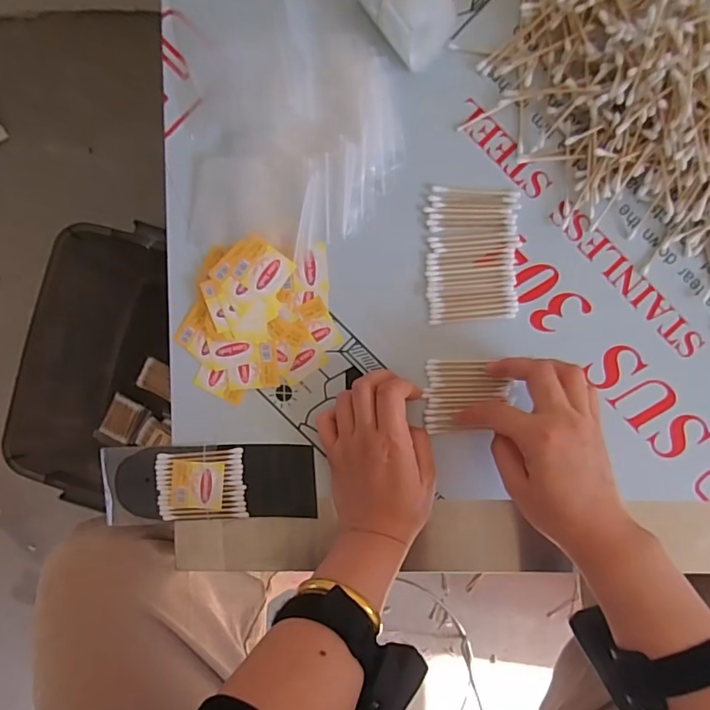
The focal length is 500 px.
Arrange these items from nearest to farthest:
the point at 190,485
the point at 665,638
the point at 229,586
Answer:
the point at 665,638 < the point at 190,485 < the point at 229,586

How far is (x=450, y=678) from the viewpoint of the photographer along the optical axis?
82.4 centimetres

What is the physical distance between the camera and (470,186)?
0.435 meters

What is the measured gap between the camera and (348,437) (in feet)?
1.263

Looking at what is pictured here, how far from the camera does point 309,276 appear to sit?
0.431m

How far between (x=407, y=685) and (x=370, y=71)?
45.9 cm

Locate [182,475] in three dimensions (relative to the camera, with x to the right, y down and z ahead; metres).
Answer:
(-0.144, 0.104, 0.416)

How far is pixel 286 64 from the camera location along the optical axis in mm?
432

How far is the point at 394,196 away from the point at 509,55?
0.141 m

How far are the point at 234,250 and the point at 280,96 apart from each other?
126mm

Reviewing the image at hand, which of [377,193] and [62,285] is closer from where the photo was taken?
[377,193]

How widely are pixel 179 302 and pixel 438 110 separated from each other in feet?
0.869

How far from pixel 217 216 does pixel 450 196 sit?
0.629ft

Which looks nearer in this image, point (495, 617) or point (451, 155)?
point (451, 155)

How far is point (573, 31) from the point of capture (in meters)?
0.423

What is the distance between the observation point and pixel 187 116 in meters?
0.448

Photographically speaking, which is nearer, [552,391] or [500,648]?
[552,391]

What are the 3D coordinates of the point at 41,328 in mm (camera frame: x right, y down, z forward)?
(-442, -31, 736)

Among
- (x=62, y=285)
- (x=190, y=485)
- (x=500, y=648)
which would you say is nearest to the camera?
(x=190, y=485)

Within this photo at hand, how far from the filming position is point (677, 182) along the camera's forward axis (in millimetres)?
404

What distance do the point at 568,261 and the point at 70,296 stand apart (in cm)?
68.9

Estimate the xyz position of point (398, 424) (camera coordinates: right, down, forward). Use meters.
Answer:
(0.033, 0.053, 0.369)

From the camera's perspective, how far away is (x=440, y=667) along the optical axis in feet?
2.732
